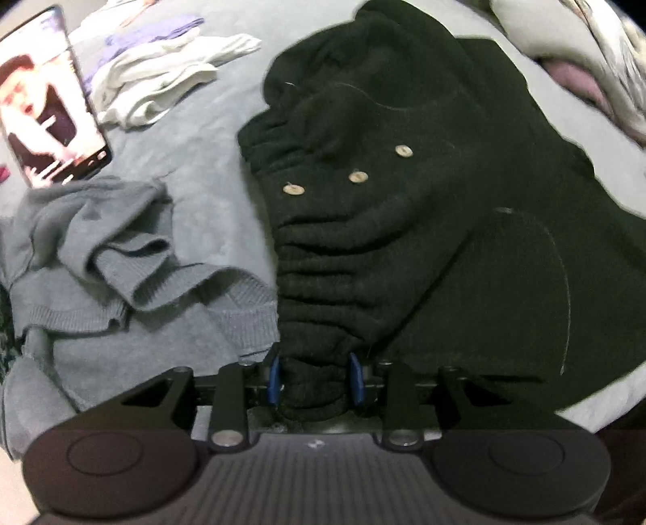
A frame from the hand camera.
What distance separates pixel column 324, row 192 from the camera, in m? Round it. Answer in a sentence.
Answer: It's 0.18 m away.
In three-dimensional space, how far apart are pixel column 216, row 479 and pixel column 315, row 56, in m? Round it. Tell me briefly.
Answer: Around 0.31 m, point to point.
What distance separates pixel column 256, row 116 from the camera, in m? Round it. Tell me briefly.
Answer: Around 0.21 m.
Please tell me the depth of pixel column 315, row 56 as seen from the camera. Report lengths in m. Round it. Tell me briefly.
Answer: 0.23 m.
Between pixel column 216, row 479 and pixel column 141, row 64, which is at greater depth? Tell me briefly.
Answer: pixel column 141, row 64
Report the depth value at pixel column 89, row 192. Report lengths in m. Round it. Tell me briefly.
Answer: Close to 0.18 m.
